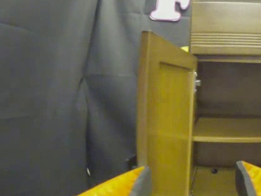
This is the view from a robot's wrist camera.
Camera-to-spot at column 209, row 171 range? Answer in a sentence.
It's about 77.8 cm away.
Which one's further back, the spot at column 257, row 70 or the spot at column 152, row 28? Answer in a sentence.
I think the spot at column 152, row 28.
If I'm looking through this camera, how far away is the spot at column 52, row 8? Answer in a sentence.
The depth is 90.4 cm.
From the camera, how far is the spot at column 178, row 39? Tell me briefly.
Close to 112.0 cm.
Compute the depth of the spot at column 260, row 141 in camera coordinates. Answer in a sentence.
The spot at column 260, row 141 sits about 44.4 cm away.
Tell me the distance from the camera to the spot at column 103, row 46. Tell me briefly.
Around 119.1 cm.
